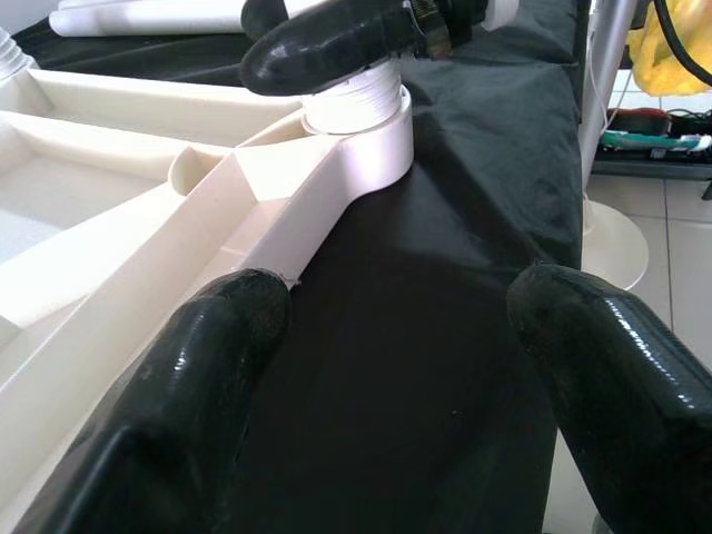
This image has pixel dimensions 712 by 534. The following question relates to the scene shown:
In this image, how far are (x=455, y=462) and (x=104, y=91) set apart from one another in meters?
0.312

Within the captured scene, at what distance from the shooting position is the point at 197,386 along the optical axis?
0.062 metres

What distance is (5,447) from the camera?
0.143 metres

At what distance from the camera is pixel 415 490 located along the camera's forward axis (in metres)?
0.139

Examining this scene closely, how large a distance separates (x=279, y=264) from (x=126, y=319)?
0.063 meters

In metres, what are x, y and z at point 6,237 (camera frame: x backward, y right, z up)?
(-0.245, -0.193, 0.017)

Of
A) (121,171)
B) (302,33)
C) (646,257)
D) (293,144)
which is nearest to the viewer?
(302,33)

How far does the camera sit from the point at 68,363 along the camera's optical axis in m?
0.158

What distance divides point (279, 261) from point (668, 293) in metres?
0.828

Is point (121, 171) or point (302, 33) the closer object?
point (302, 33)

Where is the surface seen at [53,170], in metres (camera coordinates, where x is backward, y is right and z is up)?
(-0.282, -0.192, 0.061)

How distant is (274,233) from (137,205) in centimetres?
8.3

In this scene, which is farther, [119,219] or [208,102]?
[208,102]

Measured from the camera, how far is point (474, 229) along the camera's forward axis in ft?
0.677

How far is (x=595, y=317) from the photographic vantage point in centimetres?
7.2

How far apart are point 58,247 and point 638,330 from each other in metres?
0.227

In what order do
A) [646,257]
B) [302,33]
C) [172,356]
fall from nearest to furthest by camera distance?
[172,356], [302,33], [646,257]

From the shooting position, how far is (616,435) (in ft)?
0.218

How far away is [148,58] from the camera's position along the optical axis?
1.224 ft

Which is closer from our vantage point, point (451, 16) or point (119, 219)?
point (451, 16)

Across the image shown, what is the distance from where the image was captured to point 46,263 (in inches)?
8.01

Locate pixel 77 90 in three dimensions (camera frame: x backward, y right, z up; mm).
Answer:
(-310, -195, 122)
